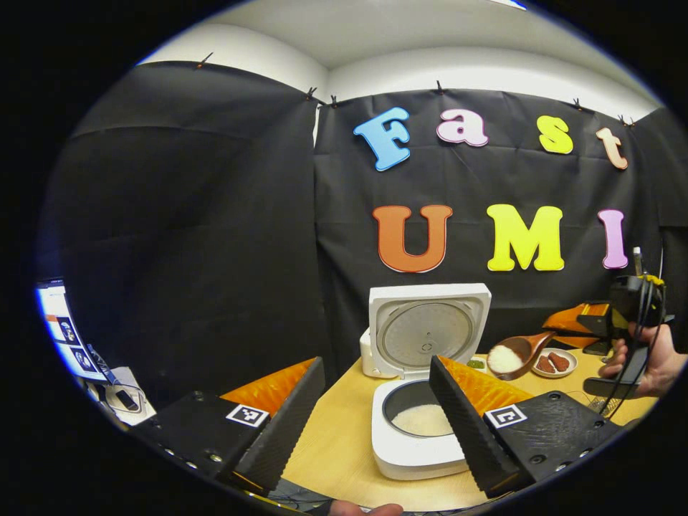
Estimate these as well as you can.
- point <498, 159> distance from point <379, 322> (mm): 866
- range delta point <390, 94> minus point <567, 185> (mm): 301
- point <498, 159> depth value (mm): 693
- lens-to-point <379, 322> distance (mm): 400
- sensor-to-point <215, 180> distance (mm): 645
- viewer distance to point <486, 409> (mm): 63
